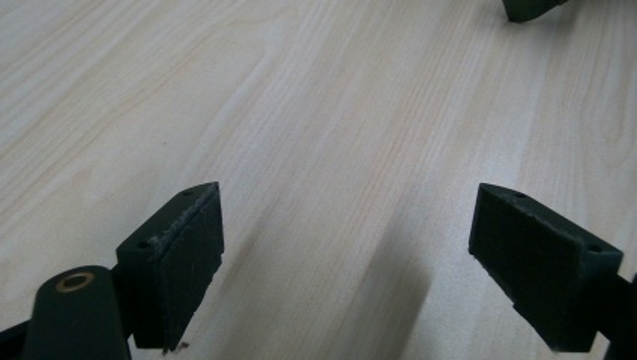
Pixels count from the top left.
Compute the depth of point (594,294) in camera coordinates. [centimetres]
Approximately 6.3 centimeters.
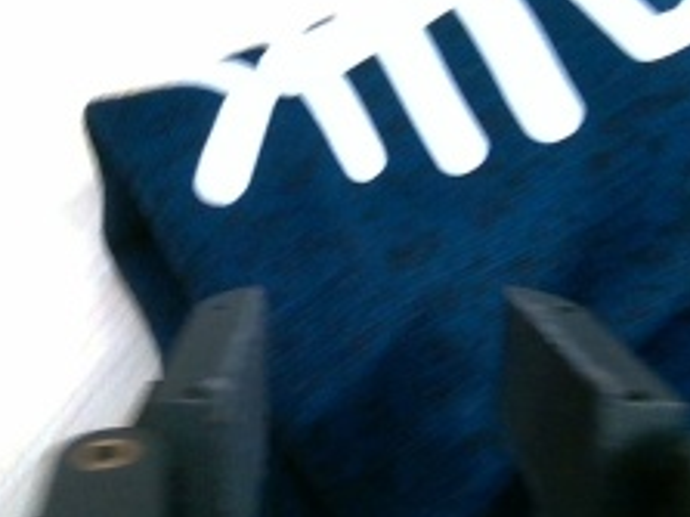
Compute the depth of point (289,363) in camera coordinates. [centimetres]
Approximately 14.2 centimeters.
